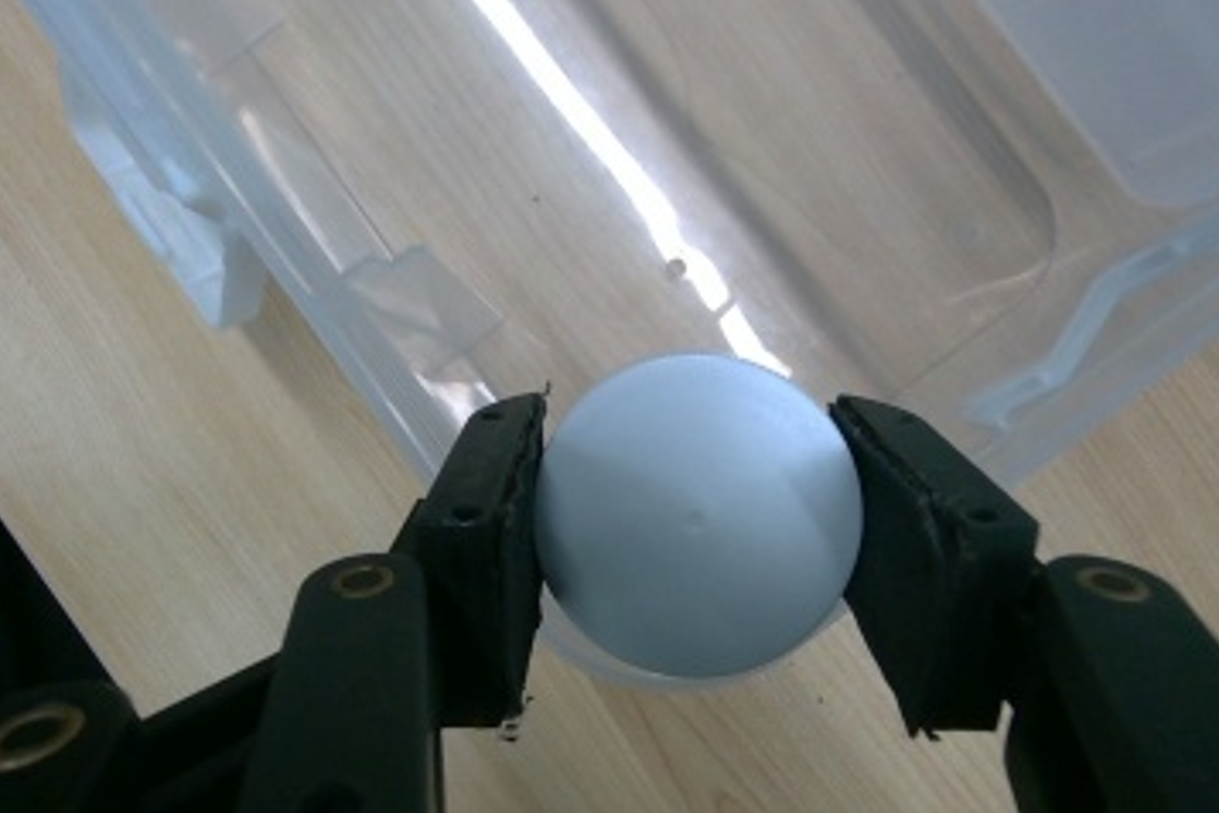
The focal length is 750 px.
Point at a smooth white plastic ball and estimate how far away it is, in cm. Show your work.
Location: (694, 510)
Edge pixels: (537, 515), (862, 515)
Size in pixels = 862 − 537 = 325 px
True size ≈ 3.7 cm
Depth = focal length × true size / size in pixels = 750 × 3.7 / 325 = 8.5 cm
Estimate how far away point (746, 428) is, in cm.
8.4
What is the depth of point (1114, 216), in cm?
22.9
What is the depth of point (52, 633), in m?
0.28
